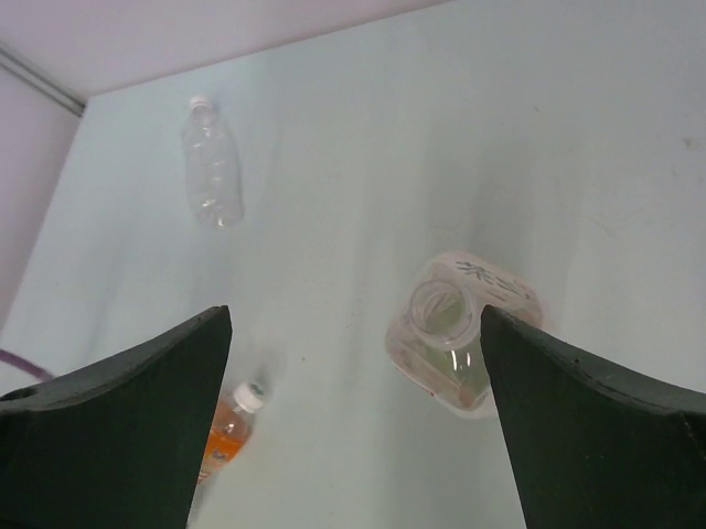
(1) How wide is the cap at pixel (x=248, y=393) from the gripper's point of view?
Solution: 33 millimeters
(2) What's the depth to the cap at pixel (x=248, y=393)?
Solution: 458 millimeters
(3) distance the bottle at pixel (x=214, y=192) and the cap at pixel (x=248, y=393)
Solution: 291 millimeters
